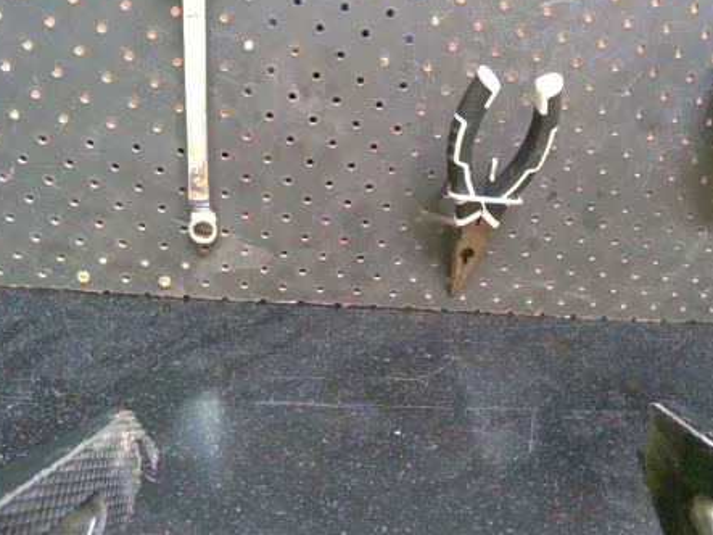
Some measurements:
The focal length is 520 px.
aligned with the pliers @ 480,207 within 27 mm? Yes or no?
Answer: no
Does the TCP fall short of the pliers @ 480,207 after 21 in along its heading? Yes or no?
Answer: no
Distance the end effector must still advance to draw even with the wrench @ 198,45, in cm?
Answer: approximately 22.5 cm
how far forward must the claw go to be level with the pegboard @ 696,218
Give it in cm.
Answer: approximately 28.4 cm
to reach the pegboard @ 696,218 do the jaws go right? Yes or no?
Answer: yes
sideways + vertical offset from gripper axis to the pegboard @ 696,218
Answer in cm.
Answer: right 20.9 cm / down 7.4 cm
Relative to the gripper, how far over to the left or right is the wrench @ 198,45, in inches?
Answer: left 4.4 in
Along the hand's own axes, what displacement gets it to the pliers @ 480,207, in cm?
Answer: right 4.7 cm / down 4.7 cm / forward 22.9 cm
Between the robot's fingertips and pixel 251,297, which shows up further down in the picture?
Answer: the robot's fingertips
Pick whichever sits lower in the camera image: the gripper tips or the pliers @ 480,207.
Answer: the gripper tips
